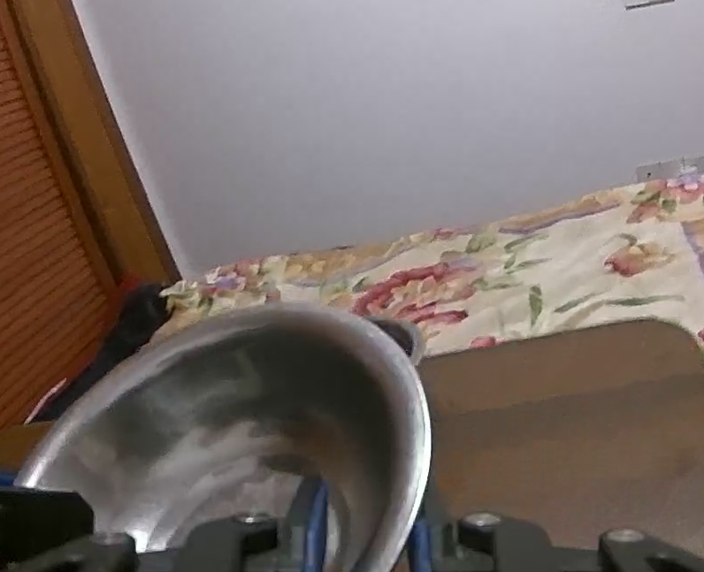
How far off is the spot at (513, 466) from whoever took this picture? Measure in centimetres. 32.7 centimetres
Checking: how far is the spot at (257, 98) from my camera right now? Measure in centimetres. 227.1 centimetres
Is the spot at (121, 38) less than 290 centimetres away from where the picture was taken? yes
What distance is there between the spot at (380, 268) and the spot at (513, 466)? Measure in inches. 44.9 inches
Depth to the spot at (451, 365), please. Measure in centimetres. 44.0 centimetres
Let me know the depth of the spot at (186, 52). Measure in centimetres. 226.1 centimetres
